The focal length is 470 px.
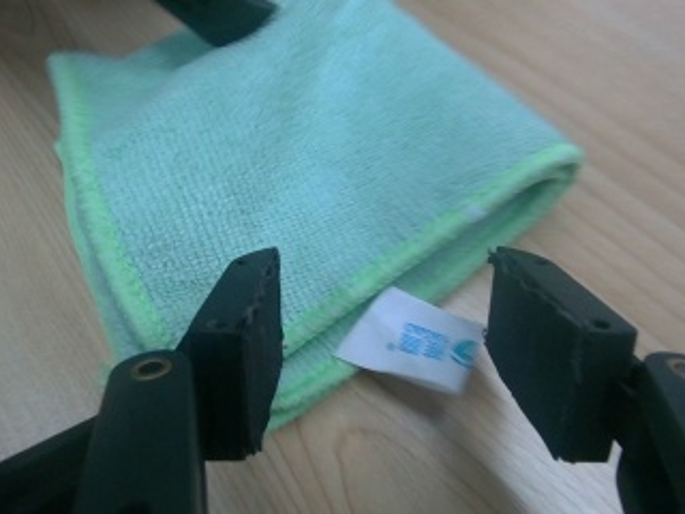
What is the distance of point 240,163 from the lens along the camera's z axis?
0.373 feet

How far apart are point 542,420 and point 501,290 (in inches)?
0.92

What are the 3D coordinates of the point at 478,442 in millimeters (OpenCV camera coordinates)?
(33, 45, 112)

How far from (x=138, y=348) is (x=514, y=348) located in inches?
3.09

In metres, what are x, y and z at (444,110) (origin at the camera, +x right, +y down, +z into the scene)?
(0.028, -0.040, 0.126)

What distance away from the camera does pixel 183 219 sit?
0.107 metres

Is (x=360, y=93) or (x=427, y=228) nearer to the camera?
(x=427, y=228)

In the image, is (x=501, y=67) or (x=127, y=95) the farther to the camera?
(x=501, y=67)

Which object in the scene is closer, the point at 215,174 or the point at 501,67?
the point at 215,174

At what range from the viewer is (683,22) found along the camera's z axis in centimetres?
17.4

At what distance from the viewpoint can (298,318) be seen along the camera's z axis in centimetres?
10.7

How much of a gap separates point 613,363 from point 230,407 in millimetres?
55

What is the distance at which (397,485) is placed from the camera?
0.109 metres

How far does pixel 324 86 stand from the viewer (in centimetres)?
14.1

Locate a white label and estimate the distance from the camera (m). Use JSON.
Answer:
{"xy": [412, 341], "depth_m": 0.114}

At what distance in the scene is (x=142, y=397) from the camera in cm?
6.2

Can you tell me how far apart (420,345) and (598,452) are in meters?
0.051

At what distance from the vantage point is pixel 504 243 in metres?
0.120
